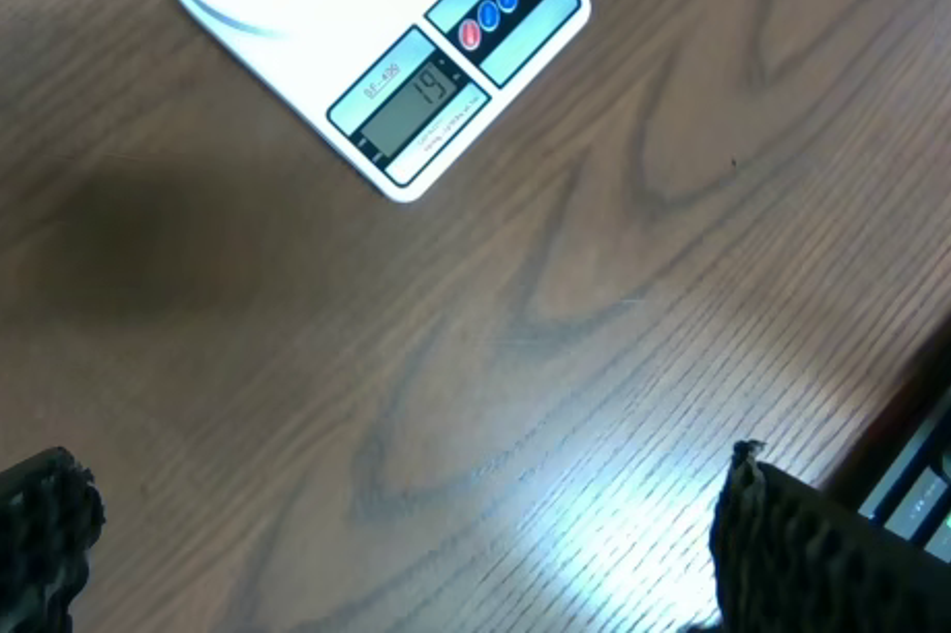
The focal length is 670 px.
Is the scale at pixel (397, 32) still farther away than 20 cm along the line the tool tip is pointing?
yep
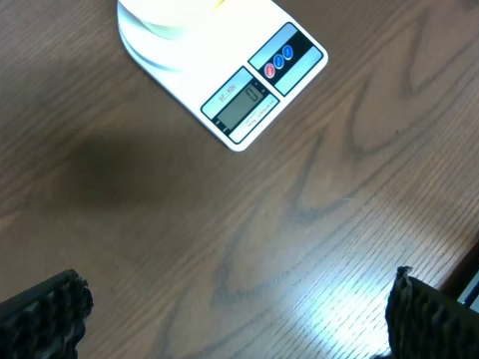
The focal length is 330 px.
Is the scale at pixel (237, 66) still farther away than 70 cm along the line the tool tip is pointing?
nope
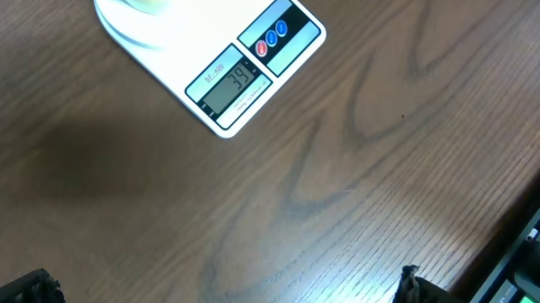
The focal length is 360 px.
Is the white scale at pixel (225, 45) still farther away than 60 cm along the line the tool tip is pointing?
nope
